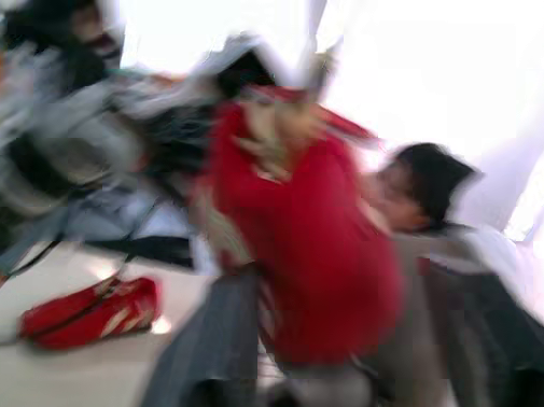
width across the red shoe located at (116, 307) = 6.3 cm
